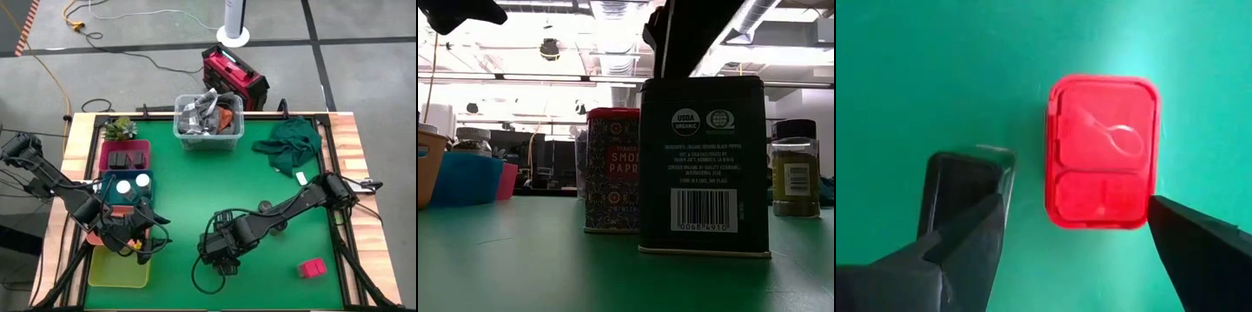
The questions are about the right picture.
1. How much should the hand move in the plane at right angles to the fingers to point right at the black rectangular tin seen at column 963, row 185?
The offset is 4.6 cm left and 0.5 cm up.
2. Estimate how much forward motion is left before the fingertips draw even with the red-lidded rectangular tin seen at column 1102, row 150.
Still 1.0 cm.
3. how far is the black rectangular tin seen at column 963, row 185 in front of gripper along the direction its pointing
That'd be 0.6 cm.
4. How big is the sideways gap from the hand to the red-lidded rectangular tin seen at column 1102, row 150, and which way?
It's 1.0 cm right.
